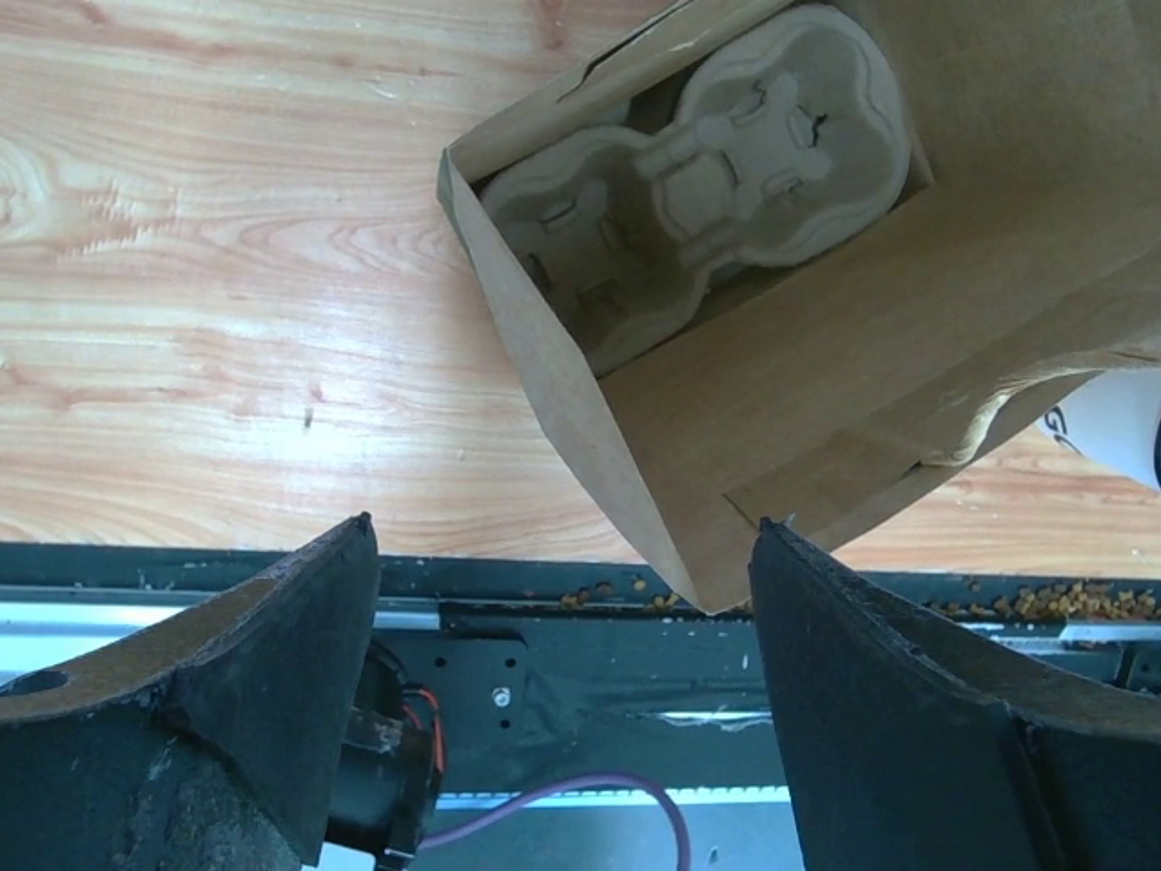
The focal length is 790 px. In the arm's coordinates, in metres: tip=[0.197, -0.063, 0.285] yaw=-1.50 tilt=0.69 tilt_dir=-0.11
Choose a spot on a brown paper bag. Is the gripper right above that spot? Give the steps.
Brown paper bag: pixel (1114, 204)
Going straight down, the gripper lands at: (489, 367)
Gap right in the image ≈ 0.191 m
Gap up in the image ≈ 0.074 m
Image right, in the arm's axes = (cos(yaw), sin(yaw)) = (cos(-1.50), sin(-1.50)) = (0.071, -0.997)
Image up, in the arm's axes = (-sin(yaw), cos(yaw)) = (0.997, 0.071)
Move = gap right * image right + gap up * image up = 0.191 * (0.071, -0.997) + 0.074 * (0.997, 0.071) = (0.087, -0.185) m
New position = tip + move = (0.197, -0.063) + (0.087, -0.185) = (0.284, -0.248) m
Distance to move = sqrt(0.087^2 + (-0.185)^2) = 0.204 m
Lined up (within 0.02 m)? 0.204 >= 0.02, so no
